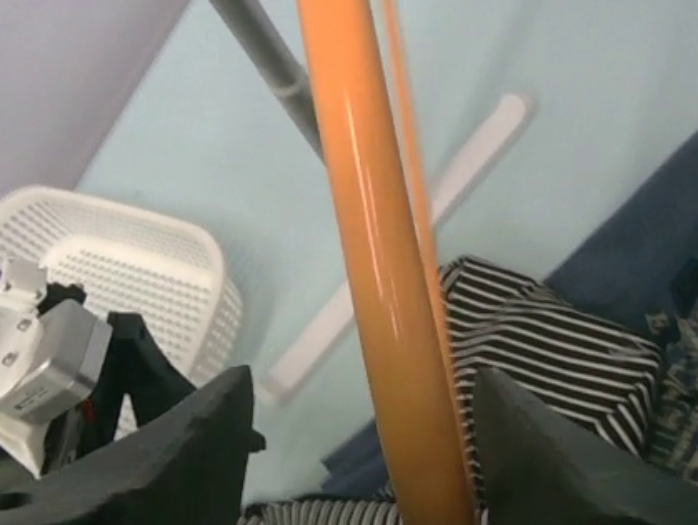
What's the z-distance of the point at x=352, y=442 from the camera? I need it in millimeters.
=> about 551 mm
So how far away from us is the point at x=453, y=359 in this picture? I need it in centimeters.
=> about 49.0 cm
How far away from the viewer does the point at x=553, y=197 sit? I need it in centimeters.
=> about 59.1 cm
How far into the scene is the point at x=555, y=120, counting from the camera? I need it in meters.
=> about 0.627 m
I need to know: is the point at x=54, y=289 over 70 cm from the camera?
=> nope
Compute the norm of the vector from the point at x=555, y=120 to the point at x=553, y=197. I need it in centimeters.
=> about 8.5 cm
